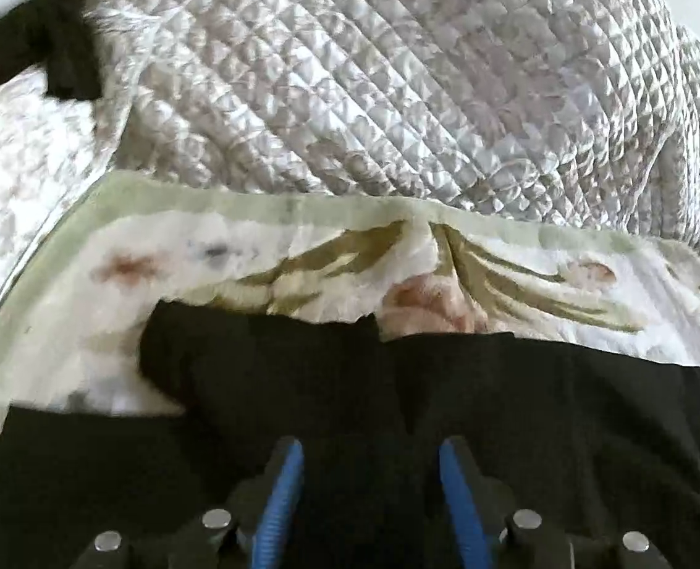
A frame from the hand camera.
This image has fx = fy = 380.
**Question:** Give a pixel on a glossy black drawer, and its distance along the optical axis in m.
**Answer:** Can't see any glossy black drawer

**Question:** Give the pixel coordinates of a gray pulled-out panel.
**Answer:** Not visible

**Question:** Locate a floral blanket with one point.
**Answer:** <251, 255>

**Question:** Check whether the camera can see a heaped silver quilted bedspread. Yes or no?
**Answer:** Yes

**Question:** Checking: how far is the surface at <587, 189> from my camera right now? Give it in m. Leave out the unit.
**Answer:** 0.509

